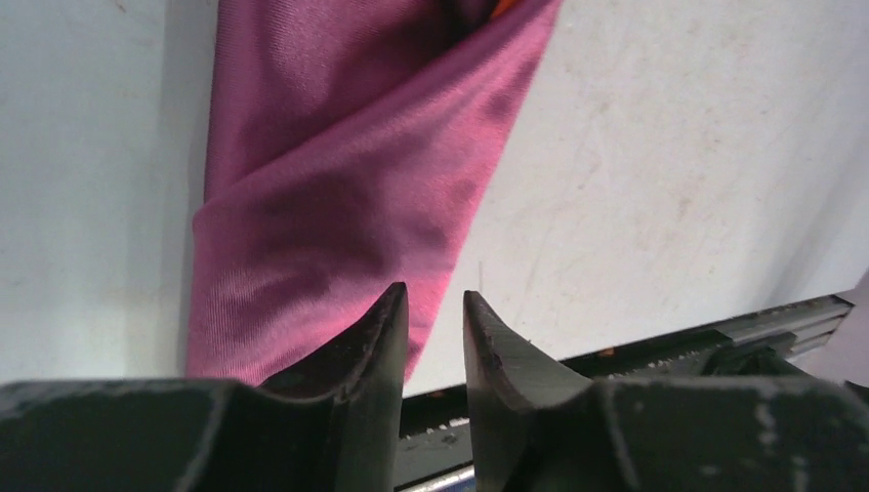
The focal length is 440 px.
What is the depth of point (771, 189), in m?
0.319
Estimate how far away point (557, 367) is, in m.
0.083
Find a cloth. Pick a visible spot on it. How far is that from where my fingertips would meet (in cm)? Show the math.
Where the fingertips would meet: pixel (432, 300), depth ≈ 14.9 cm
Cloth: pixel (369, 89), depth ≈ 13.3 cm
Forward = object depth - fingertip depth = 13.3 - 14.9 = -1.6 cm
Right of the fingertips ≈ -1.9 cm
Down from the fingertips ≈ -6.6 cm
Total distance = √(forward² + right² + down²) = √((-1.6)² + (-1.9)² + (-6.6)²) = 7.1 cm
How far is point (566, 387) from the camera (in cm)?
7.0
